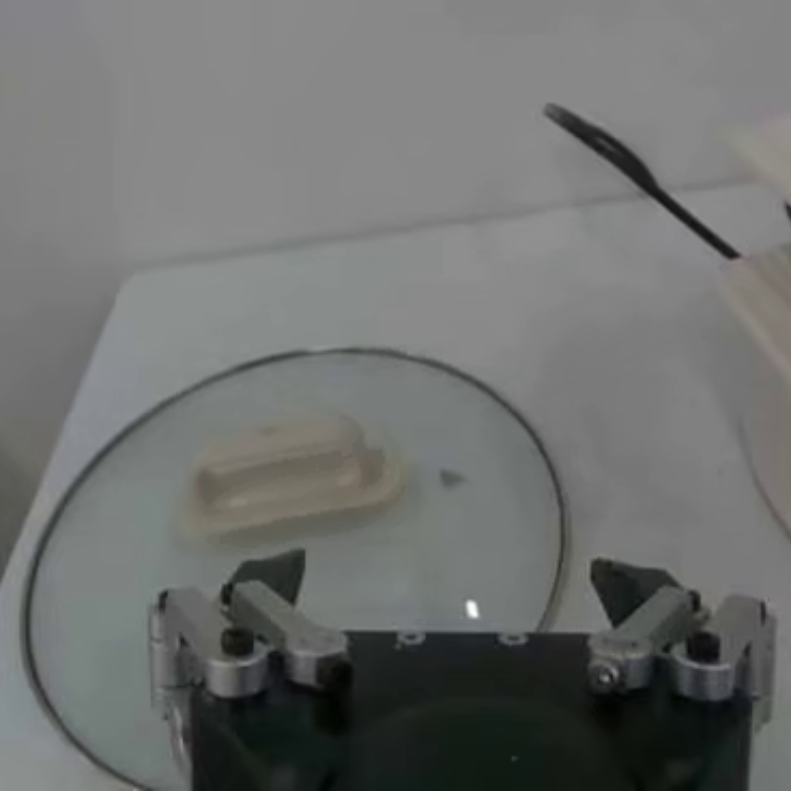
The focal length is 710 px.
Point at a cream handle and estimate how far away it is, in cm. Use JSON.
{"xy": [293, 473], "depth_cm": 33.9}
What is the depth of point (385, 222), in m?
0.585
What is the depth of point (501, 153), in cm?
55.8
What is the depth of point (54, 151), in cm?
52.2
